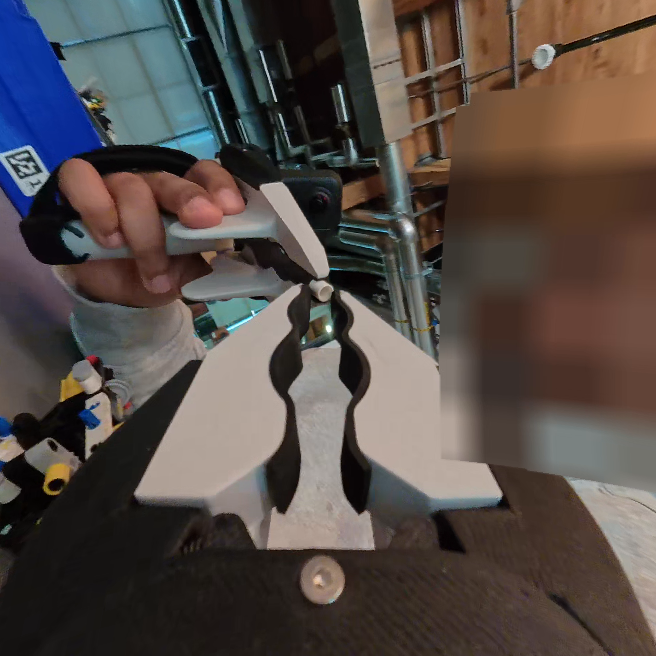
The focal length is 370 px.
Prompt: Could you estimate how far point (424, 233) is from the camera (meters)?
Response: approx. 3.81 metres

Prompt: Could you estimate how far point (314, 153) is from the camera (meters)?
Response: approx. 4.36 metres

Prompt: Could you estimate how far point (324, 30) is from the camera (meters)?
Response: approx. 3.51 metres

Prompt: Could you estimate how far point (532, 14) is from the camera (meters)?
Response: approx. 2.29 metres

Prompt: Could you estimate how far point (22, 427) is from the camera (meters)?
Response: approx. 0.16 metres

